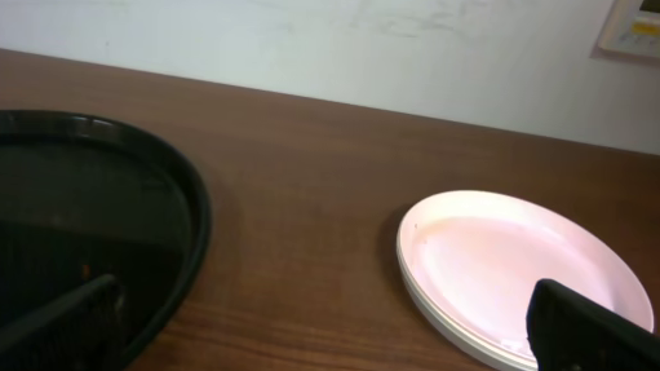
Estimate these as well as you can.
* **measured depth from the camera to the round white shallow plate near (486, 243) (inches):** 15
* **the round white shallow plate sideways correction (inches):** 6 right
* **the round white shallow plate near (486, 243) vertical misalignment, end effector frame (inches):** 7 down
